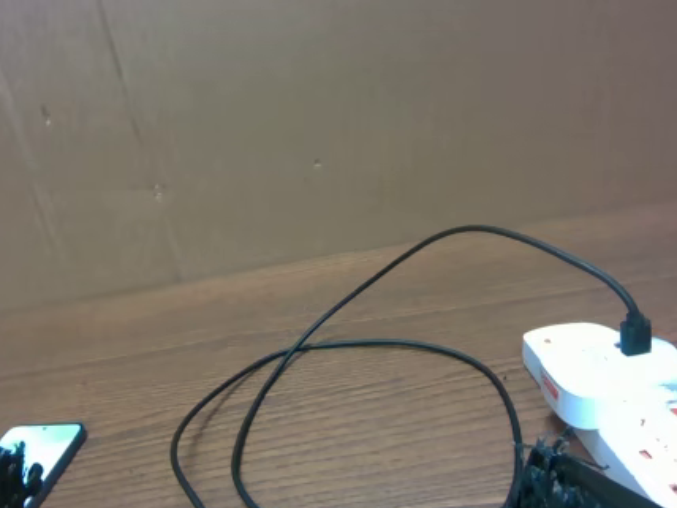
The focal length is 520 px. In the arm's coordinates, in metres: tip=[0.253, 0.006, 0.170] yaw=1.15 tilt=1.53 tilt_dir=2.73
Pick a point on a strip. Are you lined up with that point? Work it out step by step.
Strip: pixel (628, 394)
Spot straight below the gripper: below the picture
Error right in the picture ≈ 0.167 m
Error up in the picture ≈ 0.151 m
Picture right, in the arm's axes = (cos(yaw), sin(yaw)) = (cos(1.15), sin(1.15)) = (0.408, 0.913)
Picture up, in the arm's axes = (-sin(yaw), cos(yaw)) = (-0.913, 0.408)
Move = error right × picture right + error up × picture up = 0.167 × (0.408, 0.913) + 0.151 × (-0.913, 0.408) = (-0.070, 0.214) m
Goal = tip + move = (0.253, 0.006) + (-0.070, 0.214) = (0.183, 0.220) m
Length of the move = √((-0.070)² + 0.214²) = 0.225 m
Lined up (within 0.02 m)? 0.225 ≥ 0.02, so no
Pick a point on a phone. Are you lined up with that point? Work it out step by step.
Phone: pixel (45, 451)
Spot straight below the gripper: below the picture
Error right in the picture ≈ -0.219 m
Error up in the picture ≈ 0.226 m
Picture right, in the arm's axes = (cos(yaw), sin(yaw)) = (cos(1.15), sin(1.15)) = (0.408, 0.913)
Picture up, in the arm's axes = (-sin(yaw), cos(yaw)) = (-0.913, 0.408)
Move = error right × picture right + error up × picture up = -0.219 × (0.408, 0.913) + 0.226 × (-0.913, 0.408) = (-0.296, -0.108) m
Goal = tip + move = (0.253, 0.006) + (-0.296, -0.108) = (-0.043, -0.102) m
Length of the move = √((-0.296)² + (-0.108)²) = 0.315 m
Lined up (within 0.02 m)? 0.315 ≥ 0.02, so no
